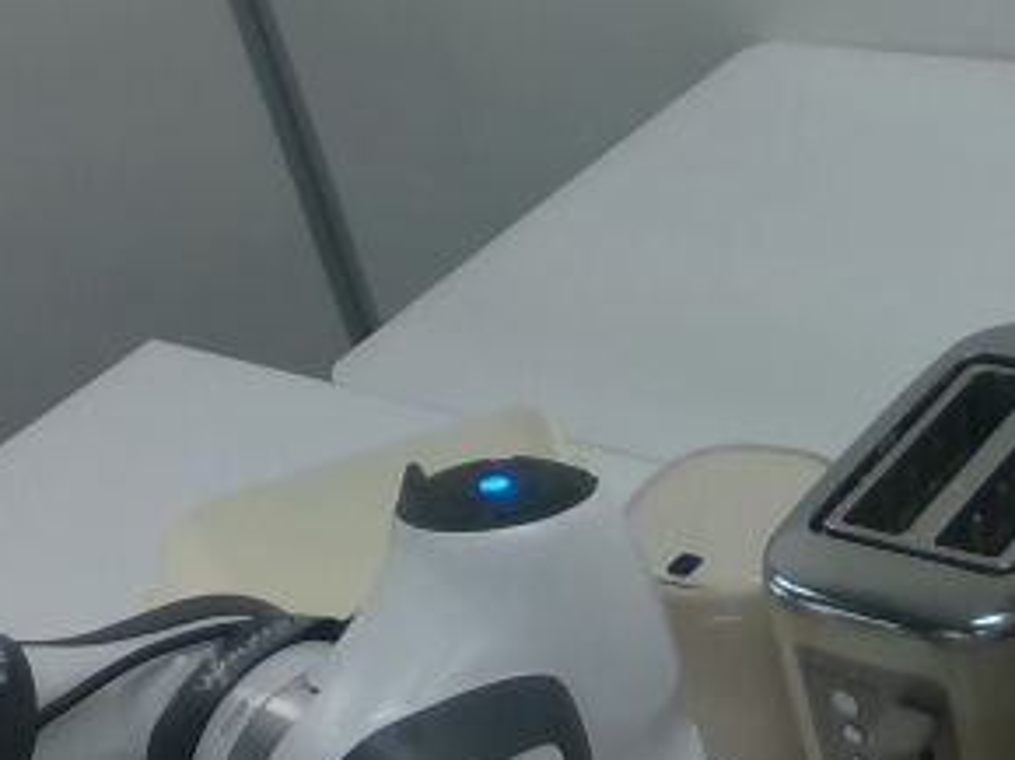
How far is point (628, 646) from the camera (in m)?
0.715
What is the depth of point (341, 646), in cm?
68.8
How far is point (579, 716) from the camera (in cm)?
70.8
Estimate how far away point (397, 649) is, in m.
0.677
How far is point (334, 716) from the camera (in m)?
0.666
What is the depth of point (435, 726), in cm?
66.7
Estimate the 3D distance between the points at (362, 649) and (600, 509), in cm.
9.1
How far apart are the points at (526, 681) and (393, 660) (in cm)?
4.4
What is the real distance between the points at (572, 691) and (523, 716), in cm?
2.8
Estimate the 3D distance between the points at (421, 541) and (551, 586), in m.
0.045
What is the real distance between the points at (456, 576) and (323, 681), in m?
0.054
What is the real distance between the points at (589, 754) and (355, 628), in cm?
9.1
